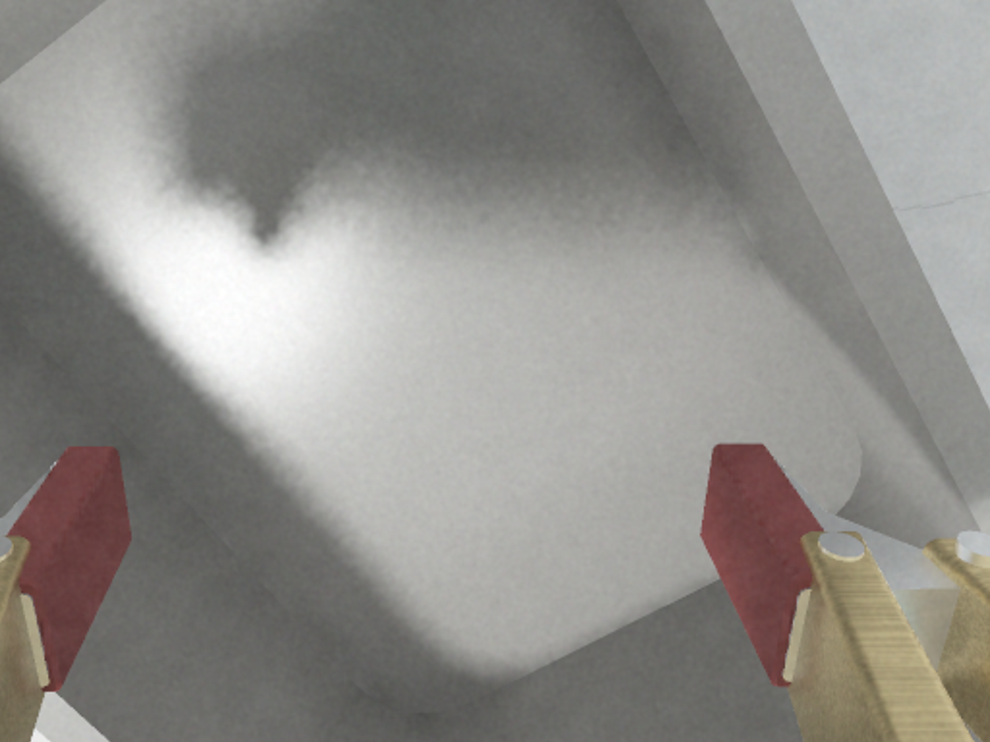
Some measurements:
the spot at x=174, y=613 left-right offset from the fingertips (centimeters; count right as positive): -4
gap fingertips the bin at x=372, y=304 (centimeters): 6
